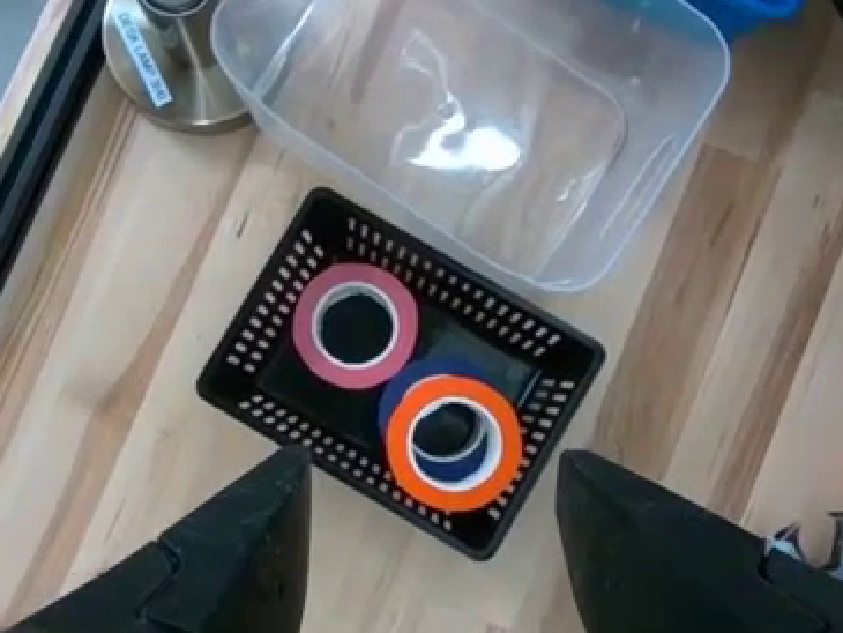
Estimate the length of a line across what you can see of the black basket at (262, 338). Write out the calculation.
Actual span ≈ 11.2 cm
Edge pixels: (339, 479), (464, 265)
Span in the image = √((464 − 339)² + (479 − 265)²) = 248 px
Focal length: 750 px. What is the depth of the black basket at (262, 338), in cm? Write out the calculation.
Distance from the camera = focal length × actual span ÷ span in the image = 750 × 11.2 ÷ 248 = 33.9 cm
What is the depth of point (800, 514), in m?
0.382
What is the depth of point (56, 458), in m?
0.393
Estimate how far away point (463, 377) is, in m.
0.342
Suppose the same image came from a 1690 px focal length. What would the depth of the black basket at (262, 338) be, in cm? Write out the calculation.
Distance from the camera = focal length × actual span ÷ span in the image = 1690 × 11.2 ÷ 248 = 76.3 cm
